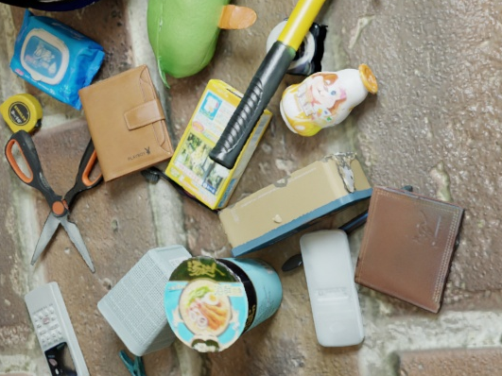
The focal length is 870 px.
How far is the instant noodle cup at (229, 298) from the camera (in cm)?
102.3
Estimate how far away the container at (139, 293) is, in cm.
109.6
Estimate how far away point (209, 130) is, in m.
1.06
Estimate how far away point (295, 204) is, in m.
0.97
